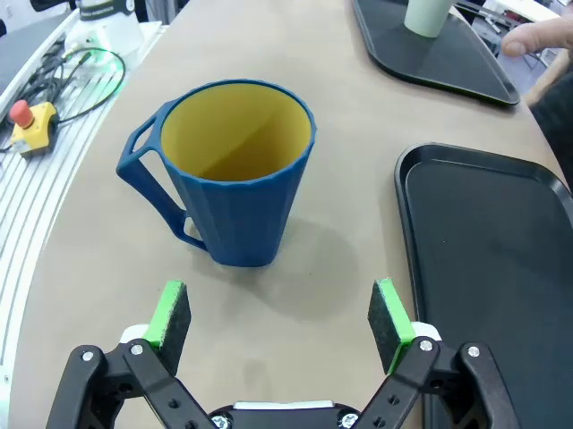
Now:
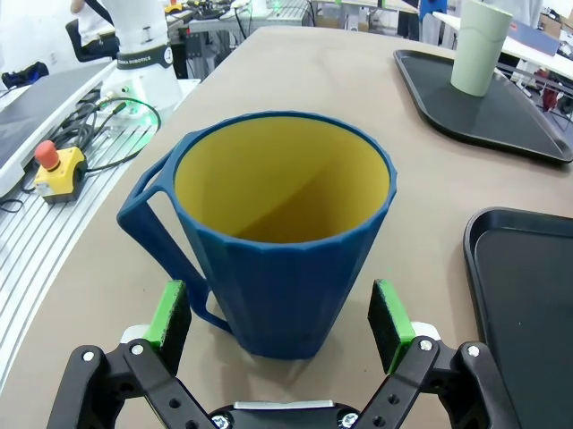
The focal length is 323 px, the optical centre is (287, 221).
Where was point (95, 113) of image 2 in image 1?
[62, 65]
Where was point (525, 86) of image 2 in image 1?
[495, 22]
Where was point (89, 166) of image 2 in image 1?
[61, 117]
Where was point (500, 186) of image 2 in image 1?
[439, 123]
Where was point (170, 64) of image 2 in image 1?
[132, 11]
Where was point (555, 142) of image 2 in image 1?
[504, 85]
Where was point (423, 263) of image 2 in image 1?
[360, 189]
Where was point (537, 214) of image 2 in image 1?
[470, 150]
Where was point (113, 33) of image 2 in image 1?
out of view
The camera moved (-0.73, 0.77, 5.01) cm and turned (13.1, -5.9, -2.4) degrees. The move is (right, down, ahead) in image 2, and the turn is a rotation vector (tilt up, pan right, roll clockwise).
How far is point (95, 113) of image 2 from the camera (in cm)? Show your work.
In image 1: (62, 65)
Lens distortion: too large to triangulate
Estimated depth ≈ 55.5 cm
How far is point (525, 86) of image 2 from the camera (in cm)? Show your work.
In image 1: (495, 22)
Lens distortion: too large to triangulate
Estimated depth ≈ 282.0 cm
